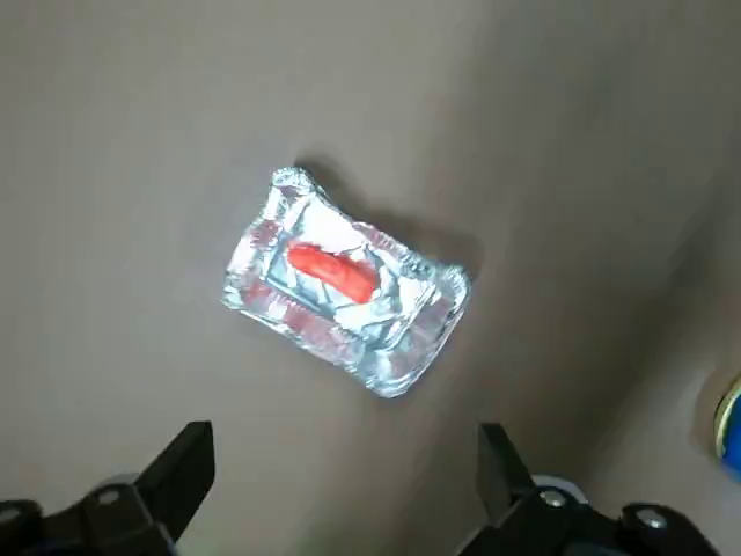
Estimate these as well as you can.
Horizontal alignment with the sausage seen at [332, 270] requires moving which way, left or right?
left

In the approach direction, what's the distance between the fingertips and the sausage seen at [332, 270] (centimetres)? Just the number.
30.2

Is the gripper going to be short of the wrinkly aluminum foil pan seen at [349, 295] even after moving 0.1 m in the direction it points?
yes

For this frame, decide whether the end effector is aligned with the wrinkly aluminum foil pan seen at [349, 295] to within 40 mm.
yes

